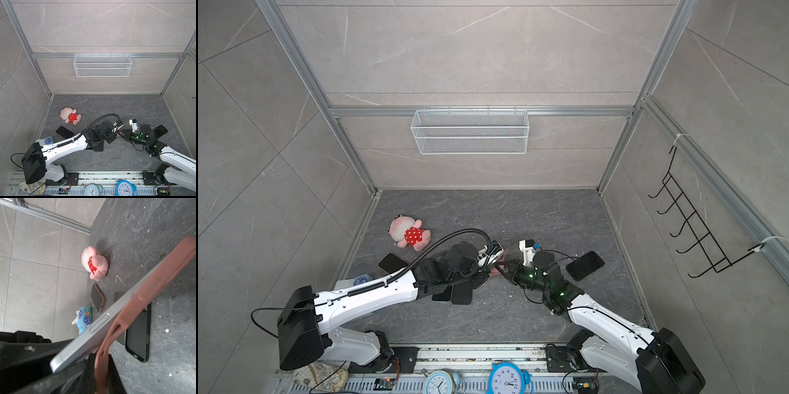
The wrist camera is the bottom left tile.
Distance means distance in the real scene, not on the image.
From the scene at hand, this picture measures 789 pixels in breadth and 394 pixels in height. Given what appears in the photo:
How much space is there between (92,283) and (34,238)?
1.414ft

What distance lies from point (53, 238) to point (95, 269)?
0.459 m

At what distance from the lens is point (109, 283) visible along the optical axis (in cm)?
41.8

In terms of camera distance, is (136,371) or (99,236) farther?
(99,236)

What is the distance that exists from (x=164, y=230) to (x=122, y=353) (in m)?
0.305

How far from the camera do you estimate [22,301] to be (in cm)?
63.3

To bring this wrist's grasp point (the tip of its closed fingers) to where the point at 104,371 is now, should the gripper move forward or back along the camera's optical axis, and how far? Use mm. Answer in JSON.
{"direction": "back", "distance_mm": 27}

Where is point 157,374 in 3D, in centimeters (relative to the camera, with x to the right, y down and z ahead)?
(11.7, 14.4, 21.1)

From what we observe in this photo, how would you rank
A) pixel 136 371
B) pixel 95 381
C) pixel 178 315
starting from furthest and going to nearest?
1. pixel 136 371
2. pixel 178 315
3. pixel 95 381

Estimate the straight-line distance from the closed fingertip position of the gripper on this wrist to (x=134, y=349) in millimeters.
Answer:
213

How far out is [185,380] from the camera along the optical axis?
0.550ft

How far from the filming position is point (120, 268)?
0.361m

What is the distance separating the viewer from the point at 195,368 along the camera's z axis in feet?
0.515

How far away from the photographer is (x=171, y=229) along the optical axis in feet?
0.684

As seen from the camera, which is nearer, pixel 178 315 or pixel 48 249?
pixel 178 315

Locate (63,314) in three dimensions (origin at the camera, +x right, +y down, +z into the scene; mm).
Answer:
(-220, 108, 712)

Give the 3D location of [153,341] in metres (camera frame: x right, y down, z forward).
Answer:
(0.117, 0.088, 0.225)

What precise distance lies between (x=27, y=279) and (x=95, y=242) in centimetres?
43.4

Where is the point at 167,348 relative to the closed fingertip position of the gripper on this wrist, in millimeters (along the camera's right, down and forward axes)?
(125, 39, 102)

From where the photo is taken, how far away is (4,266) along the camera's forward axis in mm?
606

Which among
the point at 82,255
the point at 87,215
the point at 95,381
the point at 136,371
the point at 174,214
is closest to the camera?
the point at 95,381

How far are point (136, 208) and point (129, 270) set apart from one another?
162 millimetres

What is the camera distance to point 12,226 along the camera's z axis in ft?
2.060

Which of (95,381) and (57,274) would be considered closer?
(95,381)

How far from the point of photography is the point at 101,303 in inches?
17.97

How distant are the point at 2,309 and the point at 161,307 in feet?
2.425

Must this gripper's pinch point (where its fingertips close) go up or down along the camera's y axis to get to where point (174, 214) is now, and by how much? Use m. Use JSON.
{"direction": "up", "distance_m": 0.196}
